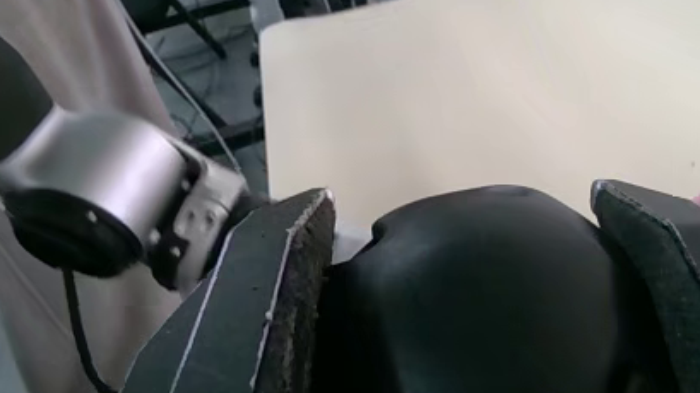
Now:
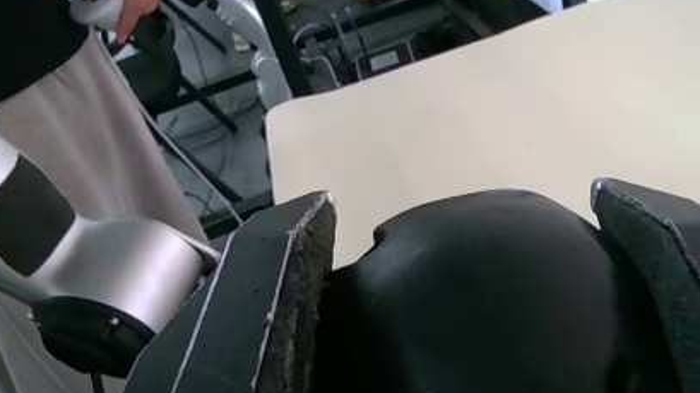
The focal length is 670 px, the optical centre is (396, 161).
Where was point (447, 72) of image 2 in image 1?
[449, 6]
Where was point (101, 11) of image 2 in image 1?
out of view
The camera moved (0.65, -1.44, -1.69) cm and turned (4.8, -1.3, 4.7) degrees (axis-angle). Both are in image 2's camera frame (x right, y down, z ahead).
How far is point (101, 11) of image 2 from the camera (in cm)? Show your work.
In image 1: out of view, so can't triangulate
Depth by eye ≈ 82.4 cm
